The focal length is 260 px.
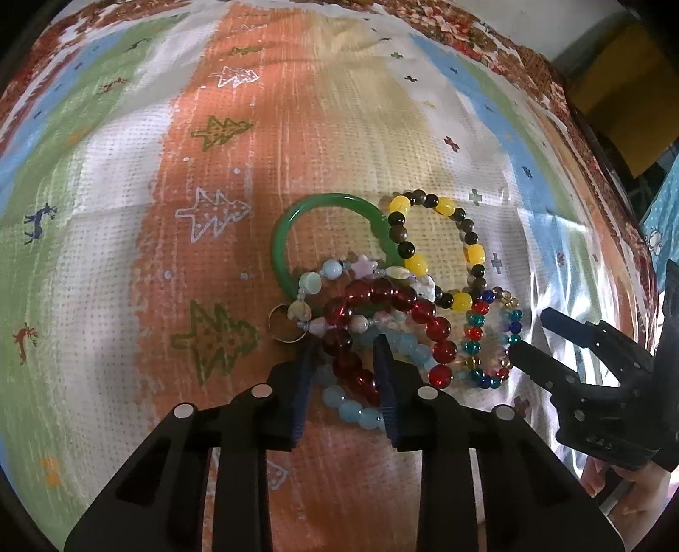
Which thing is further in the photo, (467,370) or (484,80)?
(484,80)

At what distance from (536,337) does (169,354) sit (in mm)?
254

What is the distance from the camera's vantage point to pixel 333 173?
15.3 centimetres

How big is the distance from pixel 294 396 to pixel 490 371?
0.138 meters

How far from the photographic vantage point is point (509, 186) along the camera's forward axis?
0.692 feet

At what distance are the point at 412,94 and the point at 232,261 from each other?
0.794ft

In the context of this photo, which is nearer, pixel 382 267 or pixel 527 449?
pixel 527 449

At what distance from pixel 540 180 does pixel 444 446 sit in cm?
36.0

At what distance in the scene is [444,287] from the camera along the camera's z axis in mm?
155

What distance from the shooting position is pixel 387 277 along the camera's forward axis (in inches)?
5.31

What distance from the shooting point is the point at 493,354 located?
0.153 meters

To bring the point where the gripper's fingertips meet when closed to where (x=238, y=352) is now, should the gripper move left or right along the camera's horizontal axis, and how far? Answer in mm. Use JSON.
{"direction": "left", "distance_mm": 48}

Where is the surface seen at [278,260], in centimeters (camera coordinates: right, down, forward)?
(-3.3, -1.0, 12.8)

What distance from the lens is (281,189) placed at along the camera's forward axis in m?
0.140

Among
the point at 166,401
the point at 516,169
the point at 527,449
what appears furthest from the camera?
the point at 516,169

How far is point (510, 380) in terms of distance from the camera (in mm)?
153

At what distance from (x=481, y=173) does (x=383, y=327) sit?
0.575 ft

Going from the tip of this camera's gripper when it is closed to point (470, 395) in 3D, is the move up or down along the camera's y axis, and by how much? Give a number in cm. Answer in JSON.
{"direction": "down", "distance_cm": 3.8}

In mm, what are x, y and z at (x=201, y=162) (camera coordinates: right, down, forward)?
(-86, -71, 129)

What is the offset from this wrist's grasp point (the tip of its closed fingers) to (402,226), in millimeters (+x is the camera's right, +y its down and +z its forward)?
(33, -65, 12)

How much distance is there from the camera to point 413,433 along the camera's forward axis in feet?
0.204

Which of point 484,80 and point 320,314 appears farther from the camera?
point 484,80

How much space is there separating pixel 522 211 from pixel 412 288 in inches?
6.95

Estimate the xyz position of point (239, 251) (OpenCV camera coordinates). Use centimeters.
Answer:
(-5.3, -1.5, 12.4)

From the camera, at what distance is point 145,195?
112 millimetres

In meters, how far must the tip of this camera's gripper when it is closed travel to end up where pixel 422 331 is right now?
0.046

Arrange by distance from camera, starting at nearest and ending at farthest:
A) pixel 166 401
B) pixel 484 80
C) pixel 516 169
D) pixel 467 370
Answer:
pixel 166 401
pixel 467 370
pixel 516 169
pixel 484 80
